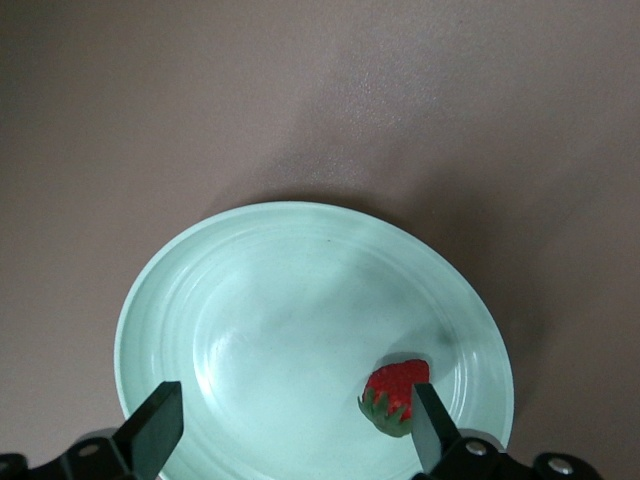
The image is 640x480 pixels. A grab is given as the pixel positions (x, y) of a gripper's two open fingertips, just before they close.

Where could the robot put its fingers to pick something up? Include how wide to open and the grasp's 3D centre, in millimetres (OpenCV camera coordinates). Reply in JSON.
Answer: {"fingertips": [[350, 368], [429, 409]], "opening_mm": 45, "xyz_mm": [34, 73, 196]}

